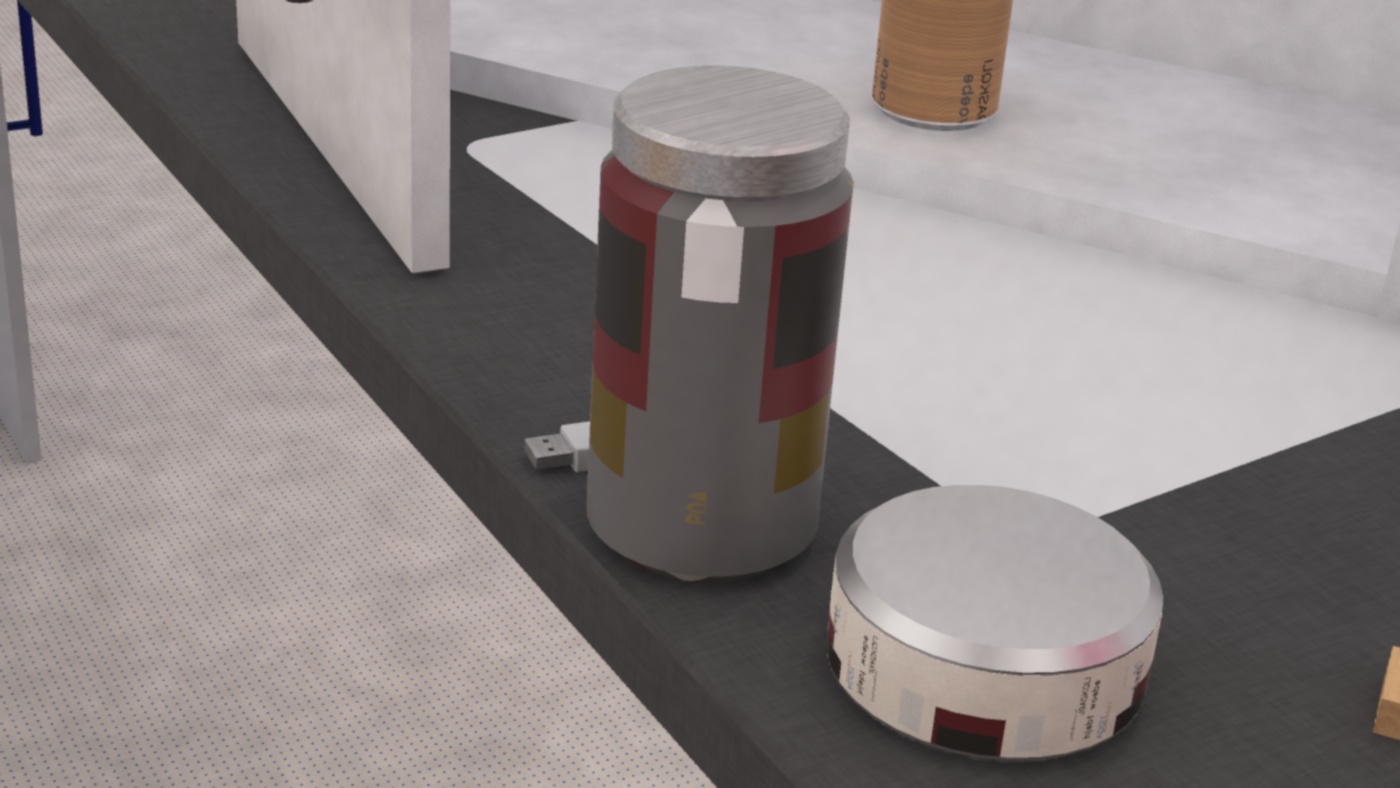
Query: Estimate the distance from the camera to the spot at column 1279, row 752.
Result: 0.535 m
Query: Which object, the spot at column 311, row 91 or the can at column 993, row 623, has more distance to the camera?
Result: The spot at column 311, row 91
Query: Distance from camera to the jar at column 716, row 319: does it exceed 0.2 m? Answer yes or no.
Result: Yes
Query: Say the depth of the spot at column 209, row 488.
Result: 1.871 m
